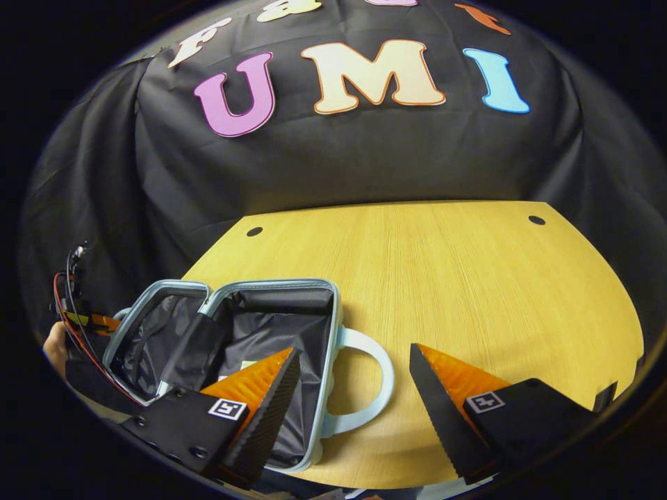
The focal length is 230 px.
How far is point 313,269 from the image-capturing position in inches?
18.06

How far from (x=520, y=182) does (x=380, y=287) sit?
647 millimetres

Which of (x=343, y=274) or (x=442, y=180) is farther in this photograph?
(x=442, y=180)

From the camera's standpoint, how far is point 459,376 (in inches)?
3.33

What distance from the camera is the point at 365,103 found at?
46.1 cm

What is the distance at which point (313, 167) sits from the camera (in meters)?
0.602

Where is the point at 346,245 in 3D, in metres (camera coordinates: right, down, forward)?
(0.029, -0.012, 0.500)

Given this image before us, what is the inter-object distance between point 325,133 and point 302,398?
65.6 centimetres

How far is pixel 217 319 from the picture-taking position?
315 mm

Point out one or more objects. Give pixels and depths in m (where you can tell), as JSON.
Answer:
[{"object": "pale skin care tube", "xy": [246, 364]}, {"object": "wooden table", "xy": [476, 278], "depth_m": 0.338}, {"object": "pale blue suitcase", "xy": [331, 326]}]

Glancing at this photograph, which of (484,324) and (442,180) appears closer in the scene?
(484,324)

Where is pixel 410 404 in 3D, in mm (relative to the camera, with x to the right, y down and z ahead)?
(87, 208, 188)

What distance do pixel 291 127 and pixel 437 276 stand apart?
566mm

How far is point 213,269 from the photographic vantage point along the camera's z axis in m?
0.543

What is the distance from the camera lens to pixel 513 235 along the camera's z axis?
410mm

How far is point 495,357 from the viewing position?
8.02 inches

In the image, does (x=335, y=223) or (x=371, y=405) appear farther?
(x=335, y=223)

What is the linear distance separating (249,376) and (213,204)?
2.558ft
